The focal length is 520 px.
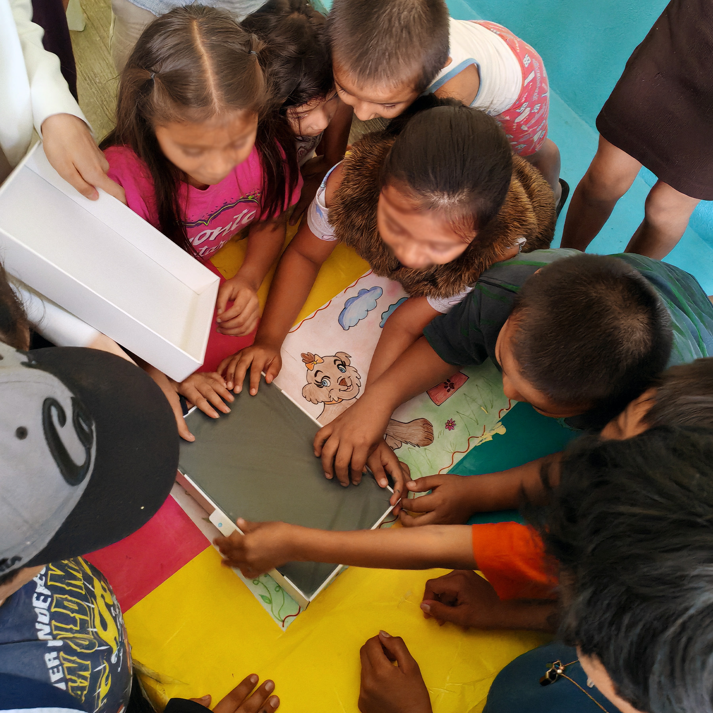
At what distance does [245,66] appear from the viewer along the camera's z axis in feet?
2.21

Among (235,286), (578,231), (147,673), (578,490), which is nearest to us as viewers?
(578,490)

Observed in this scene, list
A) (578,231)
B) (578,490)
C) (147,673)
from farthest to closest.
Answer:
(578,231) > (147,673) > (578,490)

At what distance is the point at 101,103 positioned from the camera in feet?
3.92

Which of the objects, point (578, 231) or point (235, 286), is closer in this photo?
point (235, 286)

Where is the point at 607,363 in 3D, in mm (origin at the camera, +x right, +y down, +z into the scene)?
(285, 8, 586)

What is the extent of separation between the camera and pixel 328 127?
3.38 feet

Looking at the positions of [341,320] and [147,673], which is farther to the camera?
[341,320]

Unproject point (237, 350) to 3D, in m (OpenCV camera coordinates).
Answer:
(-0.21, -0.01, 0.90)

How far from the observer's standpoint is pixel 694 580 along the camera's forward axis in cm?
37

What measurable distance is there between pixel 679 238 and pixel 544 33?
2.81 ft

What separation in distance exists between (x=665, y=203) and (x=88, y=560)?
1166 millimetres

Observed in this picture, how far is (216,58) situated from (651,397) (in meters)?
0.66

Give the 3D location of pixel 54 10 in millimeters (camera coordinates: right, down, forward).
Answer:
(-485, -554, 827)

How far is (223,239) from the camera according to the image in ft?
3.08

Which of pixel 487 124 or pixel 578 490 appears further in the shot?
pixel 487 124

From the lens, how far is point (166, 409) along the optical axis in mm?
467

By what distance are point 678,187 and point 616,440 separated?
0.64m

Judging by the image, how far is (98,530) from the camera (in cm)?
39

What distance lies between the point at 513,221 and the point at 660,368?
290mm

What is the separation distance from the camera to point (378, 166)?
0.77m

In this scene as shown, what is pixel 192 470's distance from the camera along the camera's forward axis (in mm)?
724

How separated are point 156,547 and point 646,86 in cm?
108
